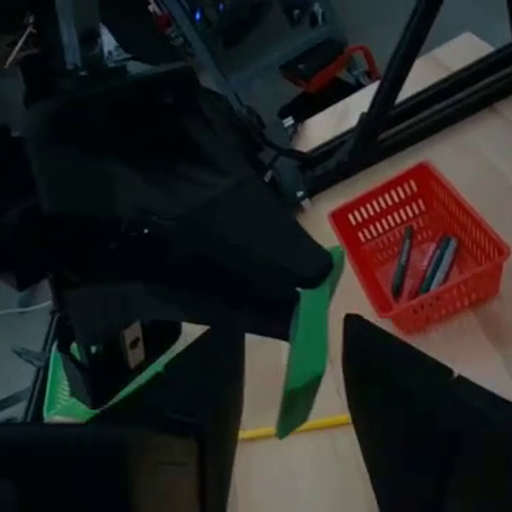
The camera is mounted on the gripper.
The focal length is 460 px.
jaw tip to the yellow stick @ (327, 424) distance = 31.3 cm
